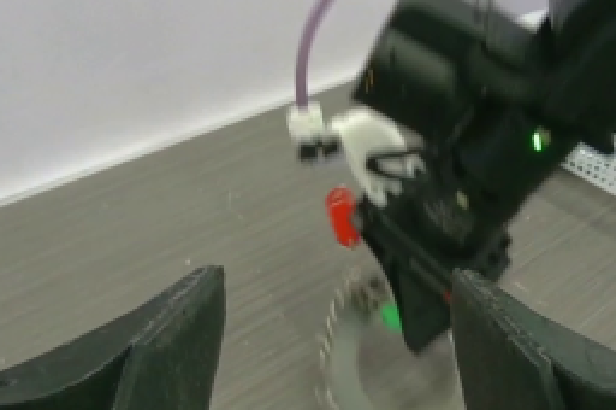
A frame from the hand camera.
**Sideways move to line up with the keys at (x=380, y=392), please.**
About 3.2 centimeters to the right.

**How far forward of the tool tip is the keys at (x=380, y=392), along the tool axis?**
Estimated 10.5 centimeters.

